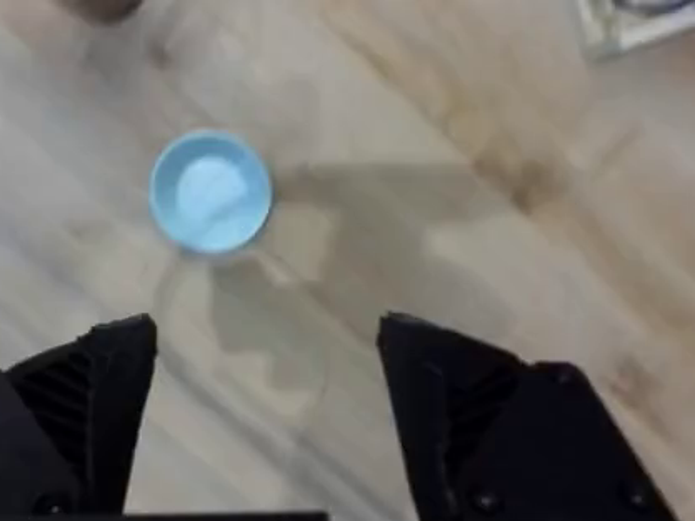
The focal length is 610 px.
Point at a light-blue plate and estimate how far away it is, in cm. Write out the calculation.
Position in the image: (212, 188)
Edge pixels: (167, 150), (253, 236)
Span in the image = sqrt((253 - 167)^2 + (236 - 150)^2) = 122 px
Real span ≈ 7.7 cm
Distance = focal length * real span / span in the image = 610 * 7.7 / 122 = 38.5 cm
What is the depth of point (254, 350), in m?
0.423
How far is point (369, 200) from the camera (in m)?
0.399
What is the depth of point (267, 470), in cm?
44.3
